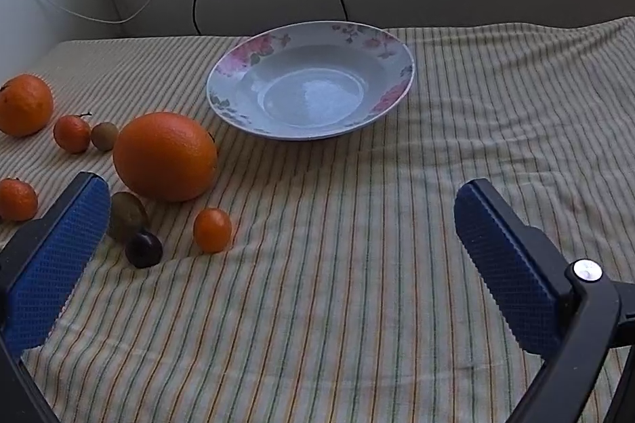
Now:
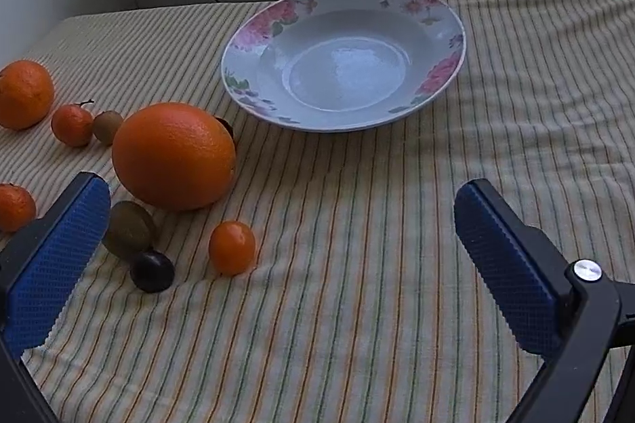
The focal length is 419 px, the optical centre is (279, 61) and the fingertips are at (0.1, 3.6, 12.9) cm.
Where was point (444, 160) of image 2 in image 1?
[392, 168]
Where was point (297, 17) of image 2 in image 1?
[272, 50]
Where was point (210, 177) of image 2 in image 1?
[196, 172]
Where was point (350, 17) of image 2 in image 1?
[318, 51]
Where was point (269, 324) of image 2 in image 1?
[241, 291]
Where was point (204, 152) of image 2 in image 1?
[192, 151]
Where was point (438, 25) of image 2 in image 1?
[392, 58]
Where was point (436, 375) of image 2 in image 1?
[381, 333]
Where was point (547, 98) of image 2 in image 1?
[486, 120]
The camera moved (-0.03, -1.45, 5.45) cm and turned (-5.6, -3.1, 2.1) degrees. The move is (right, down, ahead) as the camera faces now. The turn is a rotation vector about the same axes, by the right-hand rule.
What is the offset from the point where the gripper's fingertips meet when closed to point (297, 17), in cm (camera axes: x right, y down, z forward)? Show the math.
In image 1: (272, 50)
Lens distortion: small
Corrected for the turn = (272, 50) rotated by (5.6, 3.1, -2.1) degrees = (294, 9)
Disparity in y = 9 - 17 = -8 px, too small to triangulate
Estimated depth ≈ 35.9 cm
Right of the camera = (x - centre x) * depth / focal length = (297 - 279) * 35.9 / 419 = 1.5 cm
Down from the camera = (y - centre y) * depth / focal length = (17 - 61) * 35.9 / 419 = -3.8 cm
From the fingertips = (right, down, depth) - fingertips = (1.5, -3.8, 35.9) - (0.1, 3.6, 12.9) = (1.4, -7.4, 23.0) cm
If I closed now, would that point be between the fingertips? no
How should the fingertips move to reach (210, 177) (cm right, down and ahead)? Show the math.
In image 1: (196, 172)
Lens distortion: small
Corrected for the turn = (196, 172) rotated by (5.6, 3.1, -2.1) degrees = (224, 131)
Disparity in y = 131 - 177 = -46 px
Pixels from centre = 131 - 61 = 70 px
Depth = (focal length * move down - pixels from centre * move ahead) / disparity = (419 * (-1.45) - 70 * 5.45) / (-46) = (-607.55 - 381.5) / (-46) = -989.05 / (-46) = 21.5 cm
Right of the camera ≈ -3.7 cm
Down from the camera ≈ 6.2 cm
From the fingertips = (right, down, depth) - fingertips = (-3.7, 6.2, 21.5) - (0.1, 3.6, 12.9) = (-3.8, 2.6, 8.6) cm
If I closed now, would that point be between the fingertips? no
